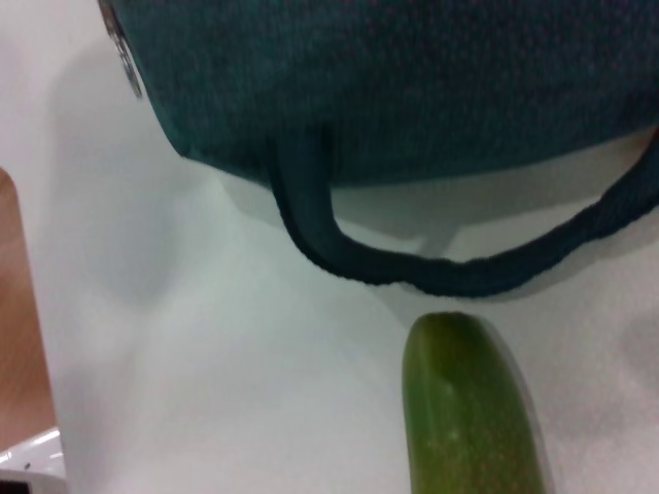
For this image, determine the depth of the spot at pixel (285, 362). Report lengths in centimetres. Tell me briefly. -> From where the picture was taken, the spot at pixel (285, 362) is about 28.9 cm away.
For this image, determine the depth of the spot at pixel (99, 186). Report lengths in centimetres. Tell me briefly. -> From where the picture was taken, the spot at pixel (99, 186) is about 34.9 cm away.
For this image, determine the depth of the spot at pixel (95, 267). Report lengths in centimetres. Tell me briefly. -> From where the picture was taken, the spot at pixel (95, 267) is about 33.0 cm away.
